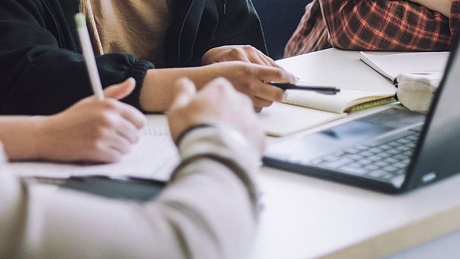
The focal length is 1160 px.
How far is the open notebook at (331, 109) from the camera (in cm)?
156.7
